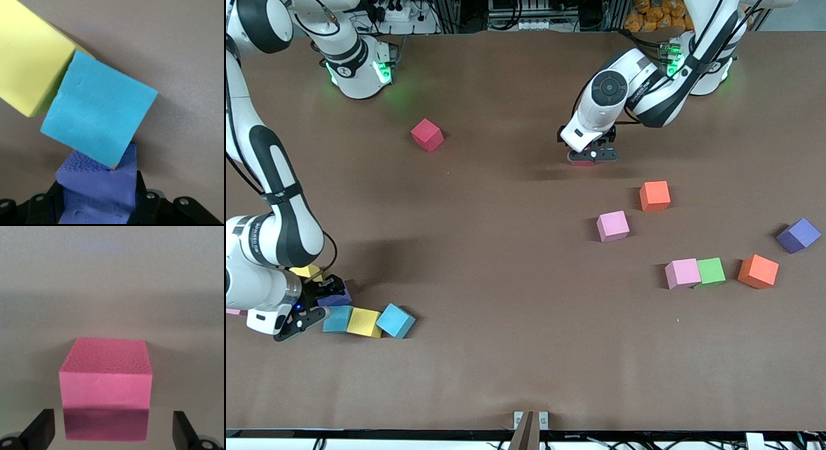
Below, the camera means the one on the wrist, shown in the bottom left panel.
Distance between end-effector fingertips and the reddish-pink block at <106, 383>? 5.4 centimetres.
